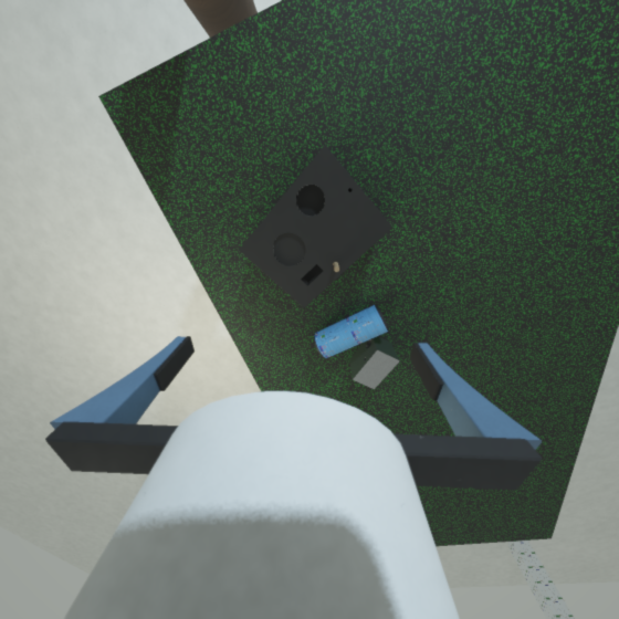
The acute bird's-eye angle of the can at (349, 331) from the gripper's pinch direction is 32°.
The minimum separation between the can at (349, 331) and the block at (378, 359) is 1.1 cm.
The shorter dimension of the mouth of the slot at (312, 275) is 1.5 cm.
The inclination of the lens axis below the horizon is 63°.
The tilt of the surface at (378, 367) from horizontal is 0°.
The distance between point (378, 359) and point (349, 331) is 7.8 cm.
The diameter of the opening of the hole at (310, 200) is 3.8 cm.
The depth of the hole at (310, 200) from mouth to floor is 1.4 cm.
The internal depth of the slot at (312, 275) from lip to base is 1.6 cm.
